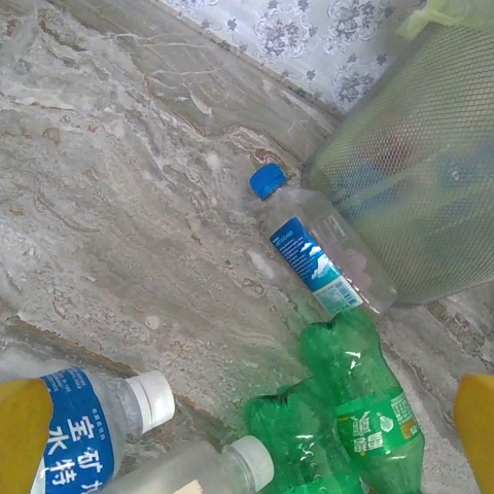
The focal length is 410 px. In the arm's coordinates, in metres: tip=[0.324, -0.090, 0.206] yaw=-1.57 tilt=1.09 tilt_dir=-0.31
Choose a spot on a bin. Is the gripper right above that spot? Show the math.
Bin: pixel (466, 144)
Going straight down, the gripper lands at: (112, 447)
Gap right in the image ≈ 0.174 m
Gap up in the image ≈ 0.182 m
Image right, in the arm's axes = (cos(yaw), sin(yaw)) = (cos(-1.57), sin(-1.57)) = (0.001, -1.000)
Image up, in the arm's axes = (-sin(yaw), cos(yaw)) = (1.000, 0.001)
Move = gap right * image right + gap up * image up = 0.174 * (0.001, -1.000) + 0.182 * (1.000, 0.001) = (0.182, -0.174) m
New position = tip + move = (0.324, -0.090) + (0.182, -0.174) = (0.506, -0.264) m
Length of the move = sqrt(0.182^2 + (-0.174)^2) = 0.252 m
Lined up (within 0.02 m)? 0.252 >= 0.02, so no
